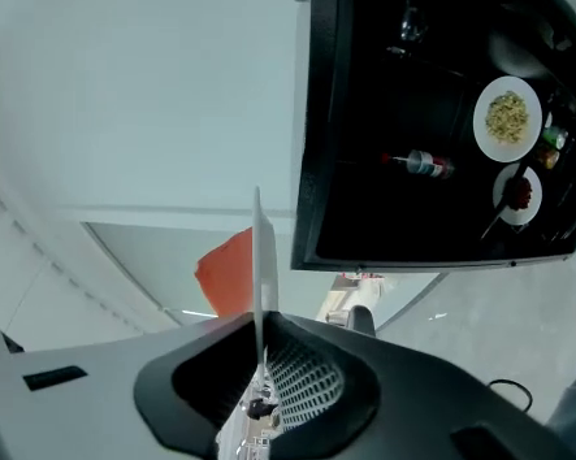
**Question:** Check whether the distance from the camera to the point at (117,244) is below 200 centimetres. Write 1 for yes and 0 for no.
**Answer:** 1

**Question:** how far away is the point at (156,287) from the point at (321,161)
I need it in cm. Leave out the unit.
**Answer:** 206.5

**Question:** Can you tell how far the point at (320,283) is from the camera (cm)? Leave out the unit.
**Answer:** 133.5

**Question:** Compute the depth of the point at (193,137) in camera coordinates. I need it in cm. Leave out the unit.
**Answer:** 50.0

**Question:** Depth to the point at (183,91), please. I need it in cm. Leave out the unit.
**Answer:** 40.1

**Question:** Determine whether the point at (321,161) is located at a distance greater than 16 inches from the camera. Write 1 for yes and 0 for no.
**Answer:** 0

